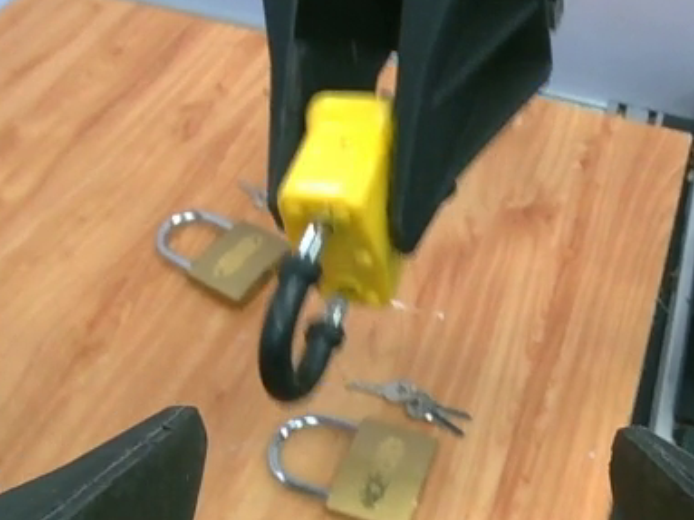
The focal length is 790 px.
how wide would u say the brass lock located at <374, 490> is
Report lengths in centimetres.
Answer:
Approximately 6.2cm.
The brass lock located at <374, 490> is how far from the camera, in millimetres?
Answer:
Approximately 466mm.
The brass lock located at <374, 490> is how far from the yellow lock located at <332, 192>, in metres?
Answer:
Approximately 0.311m.
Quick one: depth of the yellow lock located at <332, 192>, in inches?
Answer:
Approximately 7.1in.
